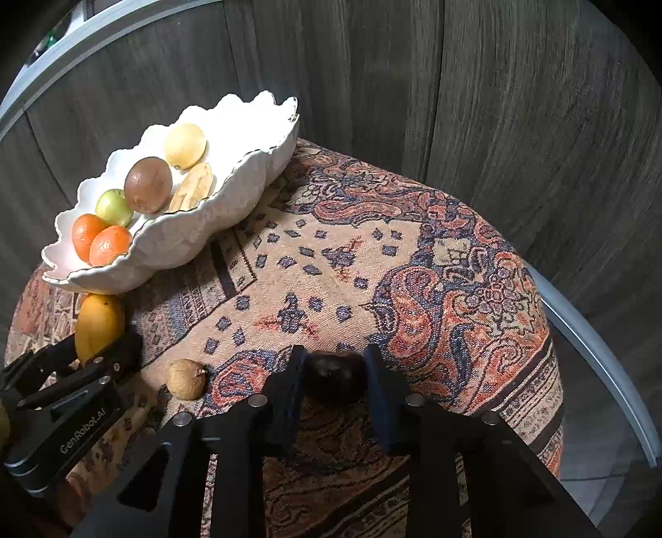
the spot at (416, 436) z-depth = 64 mm
dist the spot at (359, 465) to the spot at (246, 309) = 107 mm
nearer to lens (the spot at (177, 128) / the spot at (335, 264)) = The spot at (335, 264)
lens-to-spot at (246, 309) distance = 147 mm
the spot at (335, 264) distance from the spot at (461, 182) = 172 mm
